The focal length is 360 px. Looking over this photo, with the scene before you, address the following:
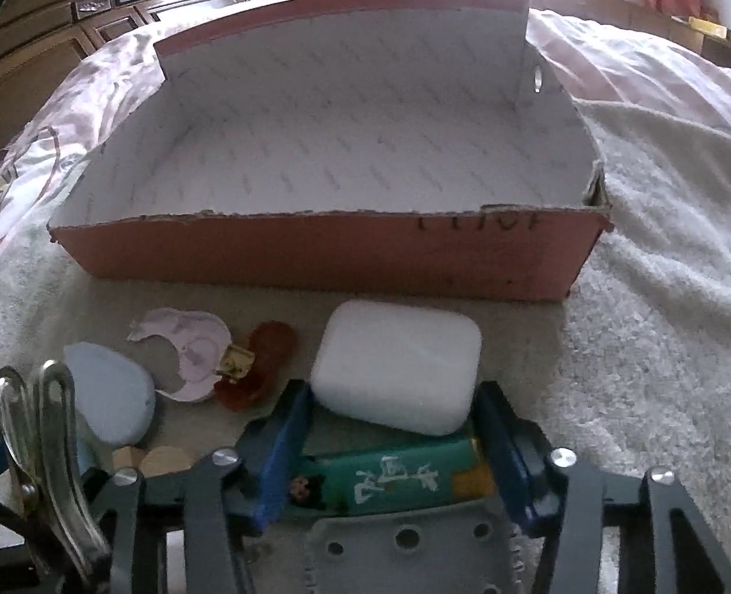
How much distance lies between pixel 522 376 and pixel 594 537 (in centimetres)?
7.7

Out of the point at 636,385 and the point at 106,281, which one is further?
the point at 106,281

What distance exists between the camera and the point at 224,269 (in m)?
0.144

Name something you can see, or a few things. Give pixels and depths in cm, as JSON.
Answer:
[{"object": "green printed pack", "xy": [400, 480], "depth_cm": 9.8}, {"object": "grey perforated plate", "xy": [411, 573], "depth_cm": 8.4}, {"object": "white rounded block", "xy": [400, 364], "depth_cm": 10.9}, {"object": "box", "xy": [318, 254], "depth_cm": 12.4}]

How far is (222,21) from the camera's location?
180mm

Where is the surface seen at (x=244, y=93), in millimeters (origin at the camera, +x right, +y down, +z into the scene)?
(-97, -158, 235)

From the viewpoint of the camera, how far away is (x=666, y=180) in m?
0.166

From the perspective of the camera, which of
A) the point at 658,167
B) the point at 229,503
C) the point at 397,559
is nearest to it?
the point at 229,503

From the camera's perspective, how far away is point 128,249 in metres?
0.143

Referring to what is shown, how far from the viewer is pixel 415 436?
0.112m

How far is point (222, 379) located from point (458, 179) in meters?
0.147

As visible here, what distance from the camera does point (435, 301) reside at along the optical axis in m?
0.139

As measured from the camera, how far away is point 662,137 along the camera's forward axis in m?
0.185

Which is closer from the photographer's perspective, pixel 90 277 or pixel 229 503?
pixel 229 503

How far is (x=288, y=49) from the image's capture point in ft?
0.659

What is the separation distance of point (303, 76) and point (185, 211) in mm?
127

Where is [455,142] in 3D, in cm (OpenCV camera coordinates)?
(5.3, -9.3, 19.5)

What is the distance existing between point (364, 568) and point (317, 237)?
0.108m
